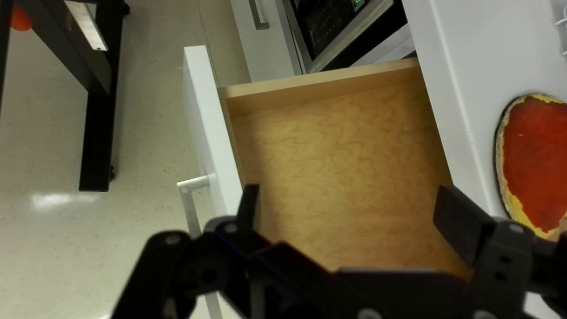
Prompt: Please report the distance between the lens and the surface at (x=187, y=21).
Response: 119.7 centimeters.

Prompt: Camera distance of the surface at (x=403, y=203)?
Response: 51.5 centimeters.

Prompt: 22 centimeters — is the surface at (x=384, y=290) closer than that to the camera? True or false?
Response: True.

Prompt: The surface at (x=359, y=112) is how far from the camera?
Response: 49.9 centimeters.

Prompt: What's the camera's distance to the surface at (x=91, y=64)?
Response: 74.8 centimeters.

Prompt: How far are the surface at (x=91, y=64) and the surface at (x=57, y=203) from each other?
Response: 53.8 centimeters.

